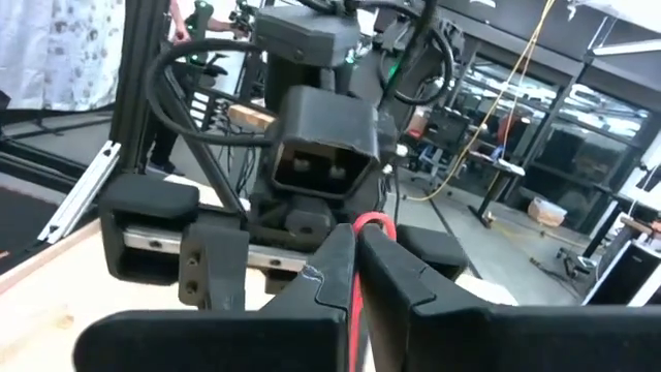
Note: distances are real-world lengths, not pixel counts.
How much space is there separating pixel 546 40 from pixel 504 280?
9.456 feet

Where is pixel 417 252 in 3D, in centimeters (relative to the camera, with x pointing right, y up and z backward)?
(4.6, -3.6, -17.3)

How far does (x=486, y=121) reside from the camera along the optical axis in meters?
4.17

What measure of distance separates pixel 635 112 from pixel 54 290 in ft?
17.71

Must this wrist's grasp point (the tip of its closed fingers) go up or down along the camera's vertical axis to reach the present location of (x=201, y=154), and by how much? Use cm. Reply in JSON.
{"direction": "up", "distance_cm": 5.8}

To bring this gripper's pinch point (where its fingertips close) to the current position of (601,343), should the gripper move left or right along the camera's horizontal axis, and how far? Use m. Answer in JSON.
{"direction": "right", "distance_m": 0.019}

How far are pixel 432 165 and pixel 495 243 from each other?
3.731 feet

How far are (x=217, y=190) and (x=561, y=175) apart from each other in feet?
15.91

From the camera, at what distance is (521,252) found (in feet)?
12.08

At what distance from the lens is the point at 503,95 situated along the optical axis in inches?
161.33

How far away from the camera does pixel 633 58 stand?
149.19 inches

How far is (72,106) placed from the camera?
8.656 feet

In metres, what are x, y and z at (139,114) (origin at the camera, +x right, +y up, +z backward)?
(-0.263, 0.096, -0.466)

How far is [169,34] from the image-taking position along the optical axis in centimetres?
45.1

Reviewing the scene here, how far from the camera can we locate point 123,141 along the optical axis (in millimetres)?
471

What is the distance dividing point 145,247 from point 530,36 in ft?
15.62

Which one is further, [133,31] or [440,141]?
[440,141]

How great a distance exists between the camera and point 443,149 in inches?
151.57

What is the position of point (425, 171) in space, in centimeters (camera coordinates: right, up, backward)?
(120.4, 15.1, -419.9)

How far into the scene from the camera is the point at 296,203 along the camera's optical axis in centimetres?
17.6

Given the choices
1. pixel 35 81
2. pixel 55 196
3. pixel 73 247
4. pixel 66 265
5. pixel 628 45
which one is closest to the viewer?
pixel 66 265

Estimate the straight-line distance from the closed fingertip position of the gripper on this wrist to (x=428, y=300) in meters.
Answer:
0.05

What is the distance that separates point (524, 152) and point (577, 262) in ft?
4.75

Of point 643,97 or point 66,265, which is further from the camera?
point 643,97

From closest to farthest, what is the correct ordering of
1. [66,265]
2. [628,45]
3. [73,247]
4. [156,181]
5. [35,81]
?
[156,181] → [66,265] → [73,247] → [35,81] → [628,45]

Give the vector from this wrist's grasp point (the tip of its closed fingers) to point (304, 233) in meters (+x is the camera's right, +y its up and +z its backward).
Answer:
(-0.023, -0.007, -0.066)

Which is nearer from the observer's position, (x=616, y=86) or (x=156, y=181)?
(x=156, y=181)
